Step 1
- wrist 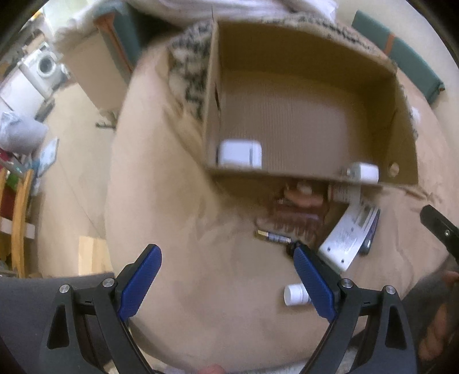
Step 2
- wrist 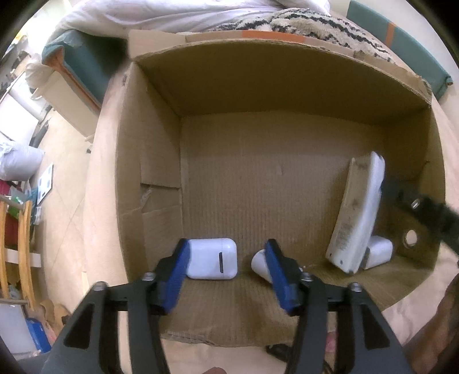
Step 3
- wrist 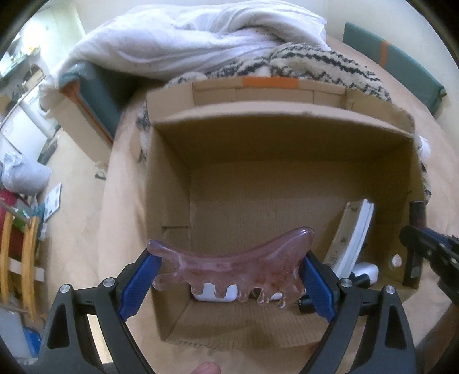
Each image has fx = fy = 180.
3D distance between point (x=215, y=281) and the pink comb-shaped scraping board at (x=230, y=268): 0.014m
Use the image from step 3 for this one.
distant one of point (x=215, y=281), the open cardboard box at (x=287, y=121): the open cardboard box at (x=287, y=121)
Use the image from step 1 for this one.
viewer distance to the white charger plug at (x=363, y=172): 0.193m
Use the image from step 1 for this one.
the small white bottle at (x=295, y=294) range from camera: 0.162m
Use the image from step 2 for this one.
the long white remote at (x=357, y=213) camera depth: 0.144m
